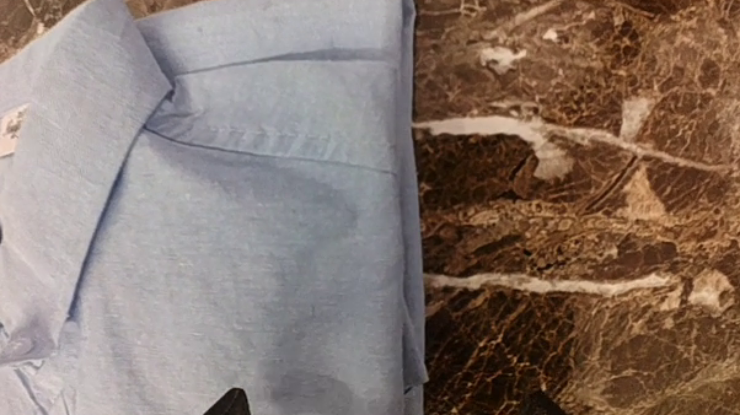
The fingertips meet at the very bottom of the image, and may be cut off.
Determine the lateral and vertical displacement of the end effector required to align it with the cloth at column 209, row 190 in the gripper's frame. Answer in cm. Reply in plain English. Move 4 centimetres to the left and 5 centimetres up.
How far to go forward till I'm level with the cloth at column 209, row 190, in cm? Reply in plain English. 3 centimetres or so.
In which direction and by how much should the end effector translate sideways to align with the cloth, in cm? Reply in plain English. Just about 4 centimetres to the left.
